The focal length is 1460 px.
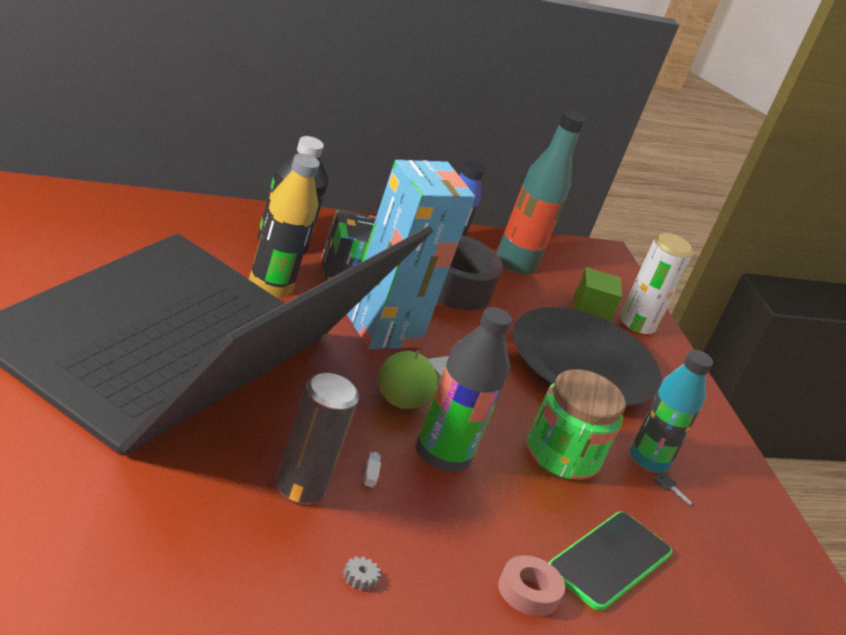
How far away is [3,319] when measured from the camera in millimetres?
1547

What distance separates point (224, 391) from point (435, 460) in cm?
23.9

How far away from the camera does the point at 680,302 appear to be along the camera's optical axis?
3210 mm

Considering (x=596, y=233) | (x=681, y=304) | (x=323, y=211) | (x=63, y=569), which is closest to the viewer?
(x=63, y=569)

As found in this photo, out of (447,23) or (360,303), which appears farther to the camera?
(447,23)

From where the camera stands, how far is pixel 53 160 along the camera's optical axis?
193.4 cm

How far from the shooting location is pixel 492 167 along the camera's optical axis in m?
2.13

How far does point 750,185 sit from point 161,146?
1.48 m

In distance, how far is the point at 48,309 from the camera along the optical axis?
1.58 metres

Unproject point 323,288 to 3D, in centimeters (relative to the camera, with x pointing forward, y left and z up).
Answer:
(142.0, 9.7, 2.8)

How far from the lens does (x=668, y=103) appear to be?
16.129ft

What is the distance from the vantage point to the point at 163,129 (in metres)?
1.95

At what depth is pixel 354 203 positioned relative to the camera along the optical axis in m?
2.11

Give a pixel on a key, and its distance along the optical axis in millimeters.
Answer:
[670,485], 1676 millimeters

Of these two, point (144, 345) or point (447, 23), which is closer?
point (144, 345)

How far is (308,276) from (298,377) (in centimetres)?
21.2

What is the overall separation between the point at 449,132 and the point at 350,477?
2.325ft

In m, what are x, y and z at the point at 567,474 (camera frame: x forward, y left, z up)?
(1.623, -0.161, -0.175)

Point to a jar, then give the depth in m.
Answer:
(576,424), 1.588 m
